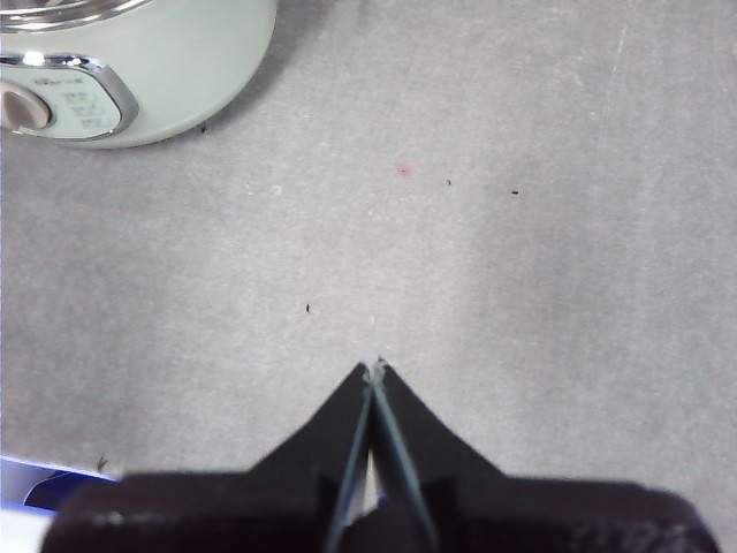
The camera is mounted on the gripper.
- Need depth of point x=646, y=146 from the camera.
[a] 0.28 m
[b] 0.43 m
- [b]
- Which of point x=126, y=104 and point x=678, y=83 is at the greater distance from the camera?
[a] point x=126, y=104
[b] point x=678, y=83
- [b]
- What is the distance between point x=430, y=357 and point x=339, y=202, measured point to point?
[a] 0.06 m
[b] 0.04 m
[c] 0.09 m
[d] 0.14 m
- [d]
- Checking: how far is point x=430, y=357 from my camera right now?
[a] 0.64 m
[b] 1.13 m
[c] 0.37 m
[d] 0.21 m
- [c]
